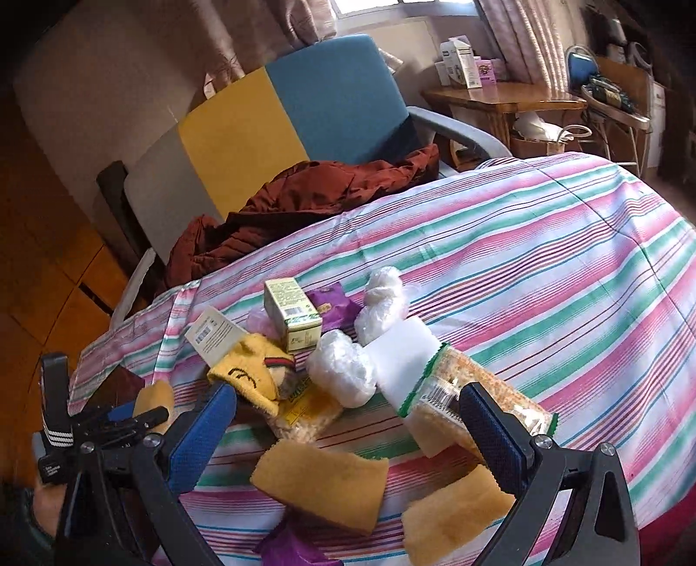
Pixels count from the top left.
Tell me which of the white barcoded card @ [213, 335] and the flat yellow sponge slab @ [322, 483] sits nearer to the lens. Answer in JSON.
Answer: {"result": "flat yellow sponge slab"}
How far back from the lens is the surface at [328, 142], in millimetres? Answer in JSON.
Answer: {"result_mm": 760}
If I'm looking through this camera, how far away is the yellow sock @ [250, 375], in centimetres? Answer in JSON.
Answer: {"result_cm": 19.2}
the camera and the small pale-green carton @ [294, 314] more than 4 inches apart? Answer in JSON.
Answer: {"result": true}
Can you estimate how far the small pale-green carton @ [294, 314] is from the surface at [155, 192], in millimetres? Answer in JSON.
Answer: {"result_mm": 1013}
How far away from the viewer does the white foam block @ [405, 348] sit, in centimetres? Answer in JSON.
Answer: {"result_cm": 19.7}
